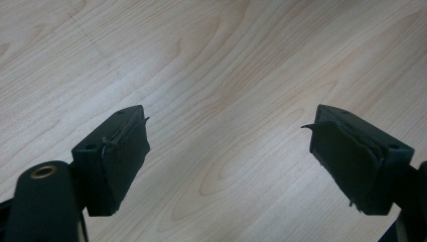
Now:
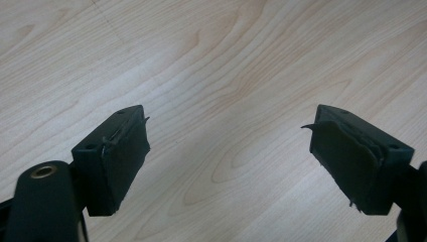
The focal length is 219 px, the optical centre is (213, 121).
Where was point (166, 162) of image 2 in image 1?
[153, 178]
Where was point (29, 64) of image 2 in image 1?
[7, 84]
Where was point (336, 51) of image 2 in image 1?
[321, 53]
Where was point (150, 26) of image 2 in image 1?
[130, 38]
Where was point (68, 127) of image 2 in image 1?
[51, 148]
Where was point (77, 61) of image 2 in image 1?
[56, 78]
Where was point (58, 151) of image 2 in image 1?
hidden
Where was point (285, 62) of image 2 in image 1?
[269, 66]
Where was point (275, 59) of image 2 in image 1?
[259, 65]
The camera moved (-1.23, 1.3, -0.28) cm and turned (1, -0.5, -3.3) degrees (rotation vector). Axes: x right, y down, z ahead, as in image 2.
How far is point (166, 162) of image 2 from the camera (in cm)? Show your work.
Same point in image 1: (153, 178)
Lens distortion: small
Without the rotation = (153, 178) rotated by (-1, 0.5, 3.3) degrees = (151, 178)
Parallax in y = 178 − 162 = 16 px
Pixels from centre = 178 − 121 = 57 px
Depth = (focal length × move down − pixels from centre × move ahead) ÷ parallax = (219 × 1.3 − 57 × (-0.28)) ÷ 16 = (284.7 − (-15.96)) ÷ 16 = 300.66 ÷ 16 = 18.8 cm
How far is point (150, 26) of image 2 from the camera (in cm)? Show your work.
Same point in image 1: (130, 38)
Lens distortion: small
Without the rotation = (130, 38) rotated by (-1, 0.5, 3.3) degrees = (137, 38)
Parallax in x = 137 − 150 = -13 px
Pixels from centre = 137 − 213 = -76 px
Depth = (focal length × move right − pixels from centre × move ahead) ÷ parallax = (219 × (-1.23) − (-76) × (-0.28)) ÷ (-13) = (-269.37 − 21.28) ÷ (-13) = -290.65 ÷ (-13) = 22.4 cm
